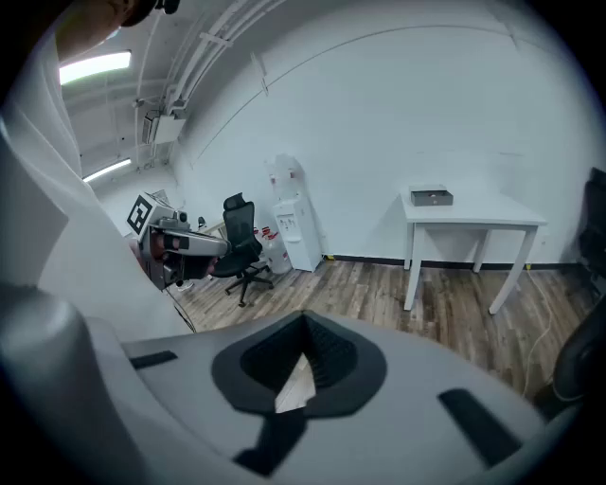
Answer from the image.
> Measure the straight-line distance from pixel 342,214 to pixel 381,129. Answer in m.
around 0.79 m
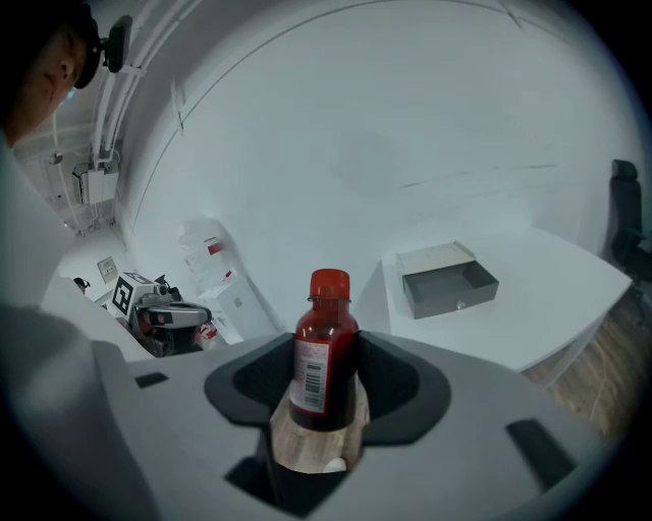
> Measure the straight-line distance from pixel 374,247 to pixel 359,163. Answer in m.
around 0.37 m
